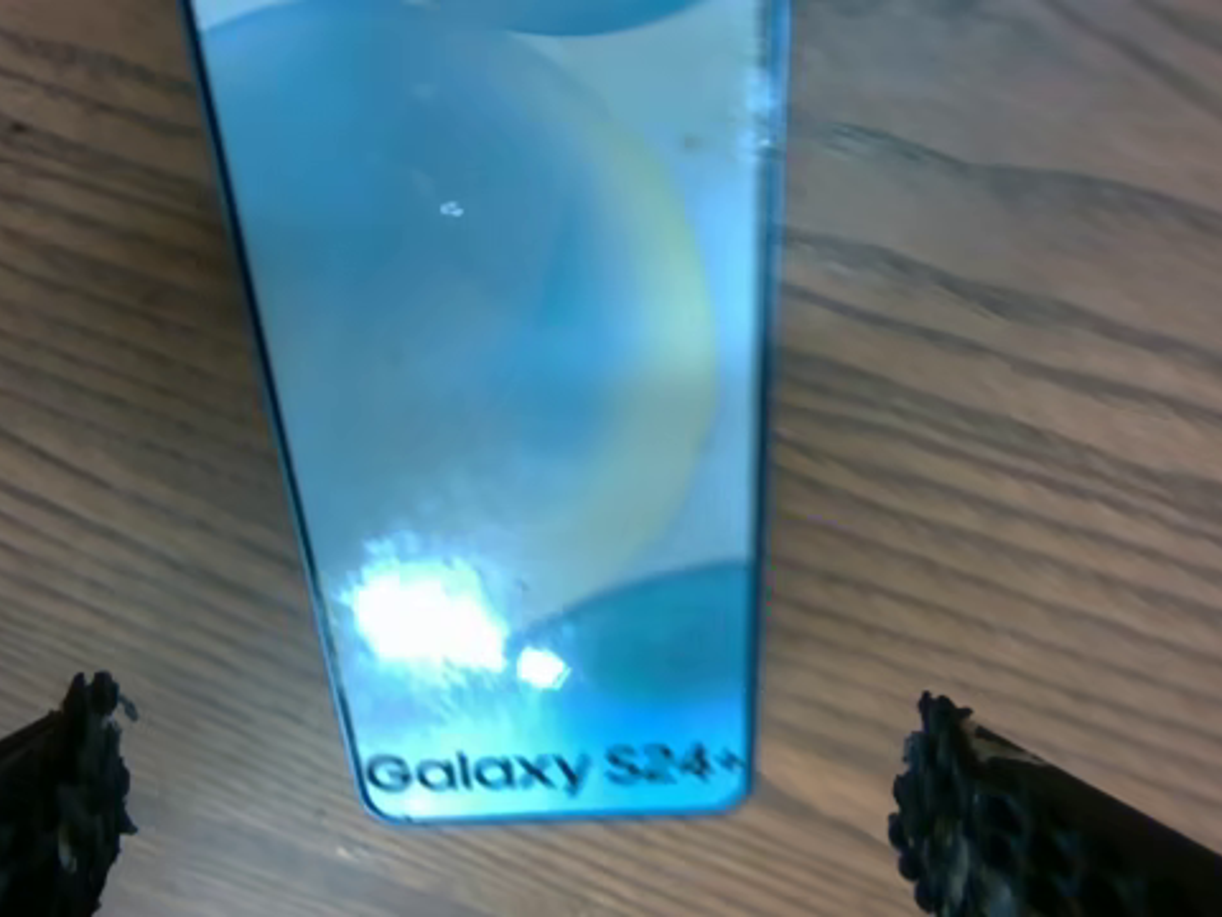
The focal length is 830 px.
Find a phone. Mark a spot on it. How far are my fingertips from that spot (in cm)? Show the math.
Where the fingertips would meet: at (515, 752), depth ~ 9.5 cm
Phone: at (502, 156), depth ~ 10.8 cm
Ahead = object depth - fingertip depth = 10.8 - 9.5 = 1.3 cm
Right of the fingertips ~ -0.2 cm
Down from the fingertips ~ -7.3 cm
Straight-line distance = sqrt(ahead**2 + right**2 + down**2) = sqrt(1.3**2 + (-0.2)**2 + (-7.3)**2) = 7.4 cm
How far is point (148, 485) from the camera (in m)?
0.141
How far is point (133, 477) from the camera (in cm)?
14.1
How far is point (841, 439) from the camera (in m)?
0.135
